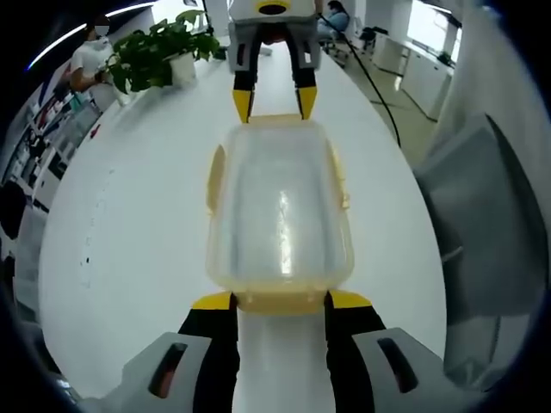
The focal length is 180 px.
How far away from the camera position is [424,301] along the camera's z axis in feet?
0.50

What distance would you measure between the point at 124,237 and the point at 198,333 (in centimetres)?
25.8

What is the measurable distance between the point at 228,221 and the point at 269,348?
153 mm

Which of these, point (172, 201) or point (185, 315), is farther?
point (172, 201)

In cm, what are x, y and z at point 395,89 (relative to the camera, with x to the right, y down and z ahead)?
(176.3, -180.7, 193.2)

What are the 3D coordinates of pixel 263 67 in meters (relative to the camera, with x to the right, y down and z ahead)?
(-0.051, -0.439, 0.449)

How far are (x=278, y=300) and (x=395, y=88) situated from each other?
3199mm

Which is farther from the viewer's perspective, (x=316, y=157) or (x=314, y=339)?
(x=316, y=157)

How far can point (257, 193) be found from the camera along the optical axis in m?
0.23

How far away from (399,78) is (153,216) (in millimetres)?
3890

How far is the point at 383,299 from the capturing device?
0.532ft

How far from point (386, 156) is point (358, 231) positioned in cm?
15.0

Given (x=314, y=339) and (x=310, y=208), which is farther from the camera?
(x=310, y=208)

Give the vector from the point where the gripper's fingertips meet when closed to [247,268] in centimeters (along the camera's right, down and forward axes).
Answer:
(-3.2, 1.4, 6.1)

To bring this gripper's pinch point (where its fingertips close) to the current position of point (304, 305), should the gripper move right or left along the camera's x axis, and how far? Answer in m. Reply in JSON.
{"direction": "right", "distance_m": 0.019}

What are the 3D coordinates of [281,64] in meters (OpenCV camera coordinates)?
(0.003, -0.465, 0.460)

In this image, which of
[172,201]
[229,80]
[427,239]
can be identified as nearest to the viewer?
[427,239]

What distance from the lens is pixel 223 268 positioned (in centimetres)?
18.4

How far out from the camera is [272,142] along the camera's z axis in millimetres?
257

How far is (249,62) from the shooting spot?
149 mm

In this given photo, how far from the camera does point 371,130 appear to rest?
286 mm

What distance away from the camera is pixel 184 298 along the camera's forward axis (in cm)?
17.2

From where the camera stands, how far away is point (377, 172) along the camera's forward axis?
24.1 centimetres

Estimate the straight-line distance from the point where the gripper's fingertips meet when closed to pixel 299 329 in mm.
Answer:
83

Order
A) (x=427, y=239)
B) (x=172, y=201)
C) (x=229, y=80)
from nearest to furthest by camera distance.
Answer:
(x=427, y=239) < (x=172, y=201) < (x=229, y=80)

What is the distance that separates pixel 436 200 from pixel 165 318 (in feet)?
1.39

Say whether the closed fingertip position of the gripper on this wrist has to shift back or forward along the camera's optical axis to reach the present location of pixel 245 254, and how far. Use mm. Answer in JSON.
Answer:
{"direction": "forward", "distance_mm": 68}
